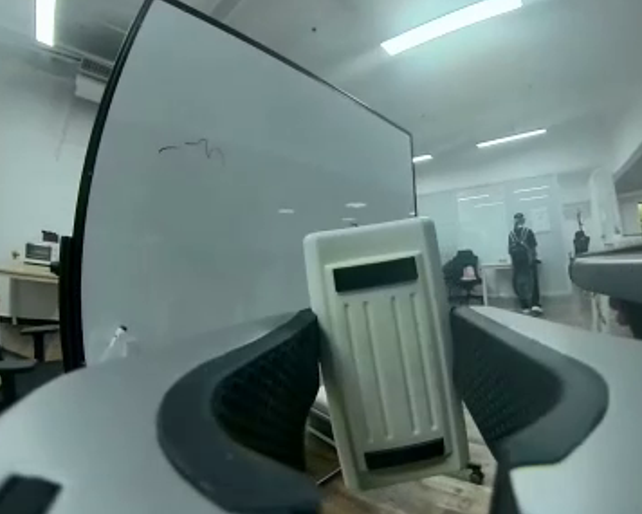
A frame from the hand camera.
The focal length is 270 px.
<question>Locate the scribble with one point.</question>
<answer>[183, 150]</answer>
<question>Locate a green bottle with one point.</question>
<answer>I can't tell, because I don't see any green bottle.</answer>
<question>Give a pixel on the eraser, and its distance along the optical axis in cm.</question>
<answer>[385, 350], 10 centimetres</answer>
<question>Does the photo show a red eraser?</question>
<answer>No</answer>
